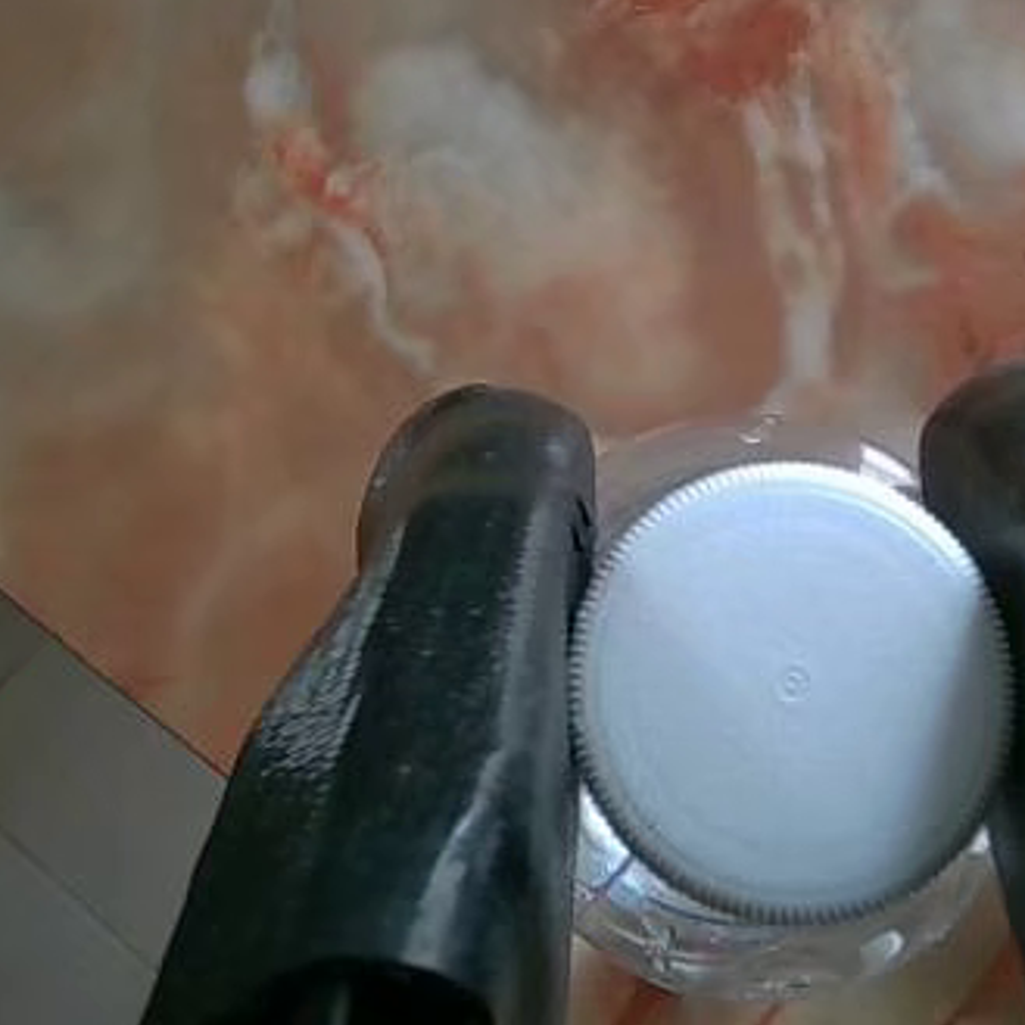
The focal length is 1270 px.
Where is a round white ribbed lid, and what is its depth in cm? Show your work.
Location: (789, 655)
Opposite edges: (791, 465), (791, 920)
Size in pixels = 920 − 465 = 455 px
Actual size ≈ 2.8 cm
Depth = focal length × actual size ÷ size in pixels = 1270 × 2.8 ÷ 455 = 7.8 cm
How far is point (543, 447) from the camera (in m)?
0.091
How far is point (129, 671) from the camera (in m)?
0.209
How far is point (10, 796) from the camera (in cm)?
90.0
